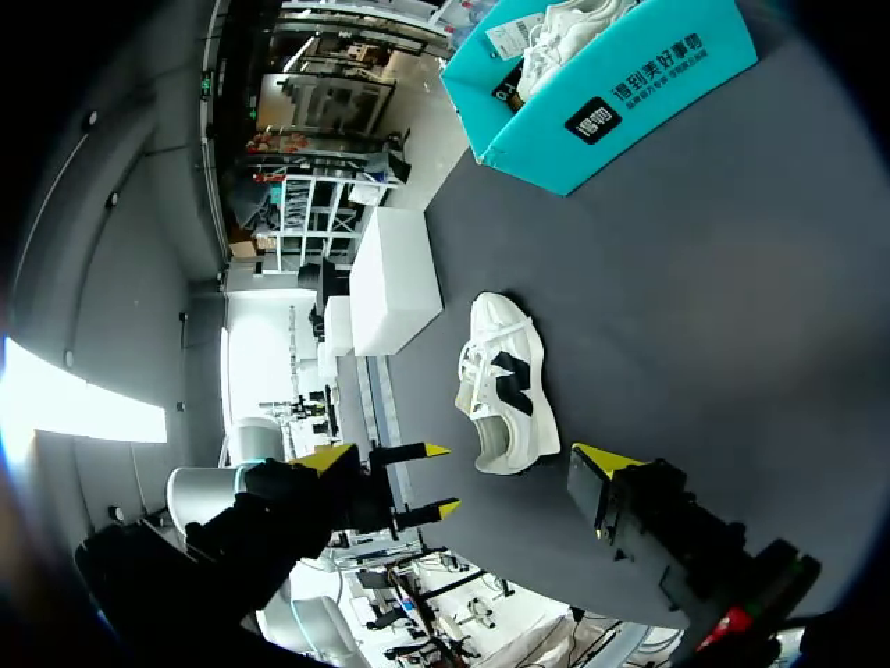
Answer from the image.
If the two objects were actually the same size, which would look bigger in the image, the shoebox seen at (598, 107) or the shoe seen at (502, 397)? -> The shoebox.
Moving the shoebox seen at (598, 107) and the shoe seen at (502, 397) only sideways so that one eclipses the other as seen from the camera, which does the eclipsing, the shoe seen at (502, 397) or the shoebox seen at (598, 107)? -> The shoebox.
